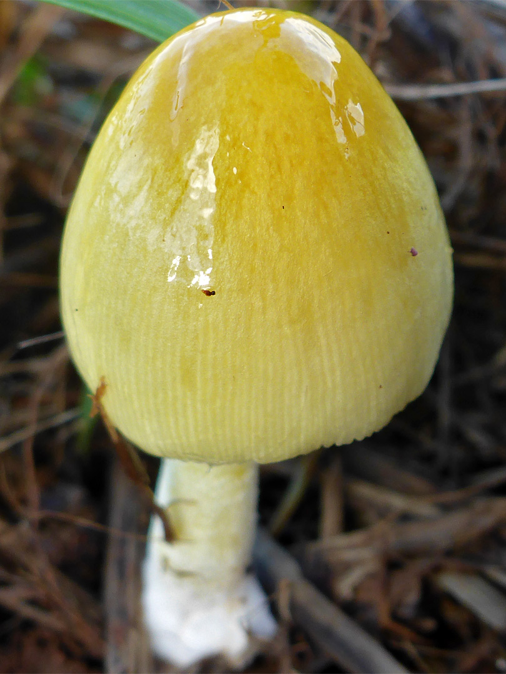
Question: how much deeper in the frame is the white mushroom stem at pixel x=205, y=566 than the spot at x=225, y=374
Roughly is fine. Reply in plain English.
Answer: 2 cm behind.

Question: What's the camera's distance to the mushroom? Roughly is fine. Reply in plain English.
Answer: It's roughly 6 cm from the lens.

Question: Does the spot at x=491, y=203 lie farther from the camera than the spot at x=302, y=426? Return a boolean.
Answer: true

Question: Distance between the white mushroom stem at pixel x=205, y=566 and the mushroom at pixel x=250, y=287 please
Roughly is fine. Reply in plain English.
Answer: Around 3 cm, point to point.

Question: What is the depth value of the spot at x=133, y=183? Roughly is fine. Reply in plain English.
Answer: Roughly 6 cm.

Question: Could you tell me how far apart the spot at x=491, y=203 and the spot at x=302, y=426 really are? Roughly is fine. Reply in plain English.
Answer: Straight line: 5 cm.

